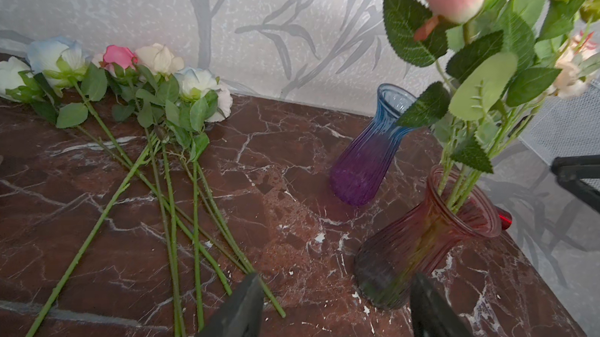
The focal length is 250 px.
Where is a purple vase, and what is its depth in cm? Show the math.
Location: (363, 164)
Edge pixels: (342, 200), (405, 90)
Apparent size = √((405 − 342)² + (200 − 90)²) = 127 px
True size ≈ 23.3 cm
Depth = focal length × true size / apparent size = 250 × 23.3 / 127 = 45.9 cm
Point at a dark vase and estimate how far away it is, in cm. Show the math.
Location: (410, 245)
Edge pixels: (372, 302), (478, 188)
Apparent size = √((478 − 372)² + (302 − 188)²) = 156 px
True size ≈ 22.4 cm
Depth = focal length × true size / apparent size = 250 × 22.4 / 156 = 35.9 cm
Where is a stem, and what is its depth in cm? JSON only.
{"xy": [143, 154], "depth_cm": 39.1}
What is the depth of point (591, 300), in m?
0.600
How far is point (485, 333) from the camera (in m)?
0.446
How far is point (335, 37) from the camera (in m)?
0.661
